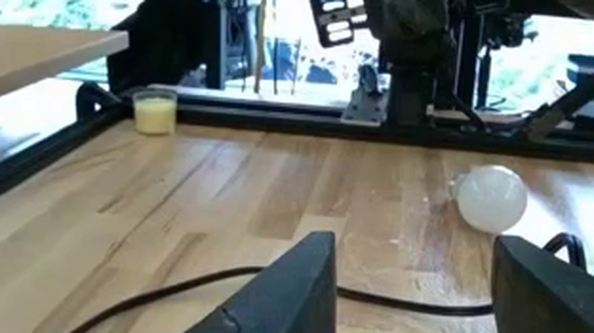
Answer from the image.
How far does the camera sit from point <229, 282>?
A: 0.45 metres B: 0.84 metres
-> A
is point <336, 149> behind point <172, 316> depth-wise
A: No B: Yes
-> B
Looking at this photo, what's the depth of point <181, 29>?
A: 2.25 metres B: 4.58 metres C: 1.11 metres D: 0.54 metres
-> A
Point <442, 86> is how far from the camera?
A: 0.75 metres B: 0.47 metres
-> A
